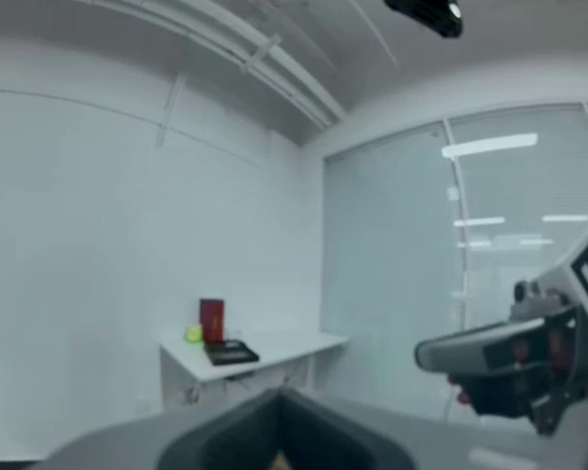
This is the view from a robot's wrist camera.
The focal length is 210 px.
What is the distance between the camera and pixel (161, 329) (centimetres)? 103.0 cm
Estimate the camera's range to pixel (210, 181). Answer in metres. 1.463 m
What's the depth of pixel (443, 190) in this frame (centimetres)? 134.9 cm
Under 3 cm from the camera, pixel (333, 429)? No
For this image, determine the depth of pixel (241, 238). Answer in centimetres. 159.6 cm
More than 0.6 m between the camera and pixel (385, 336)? Yes
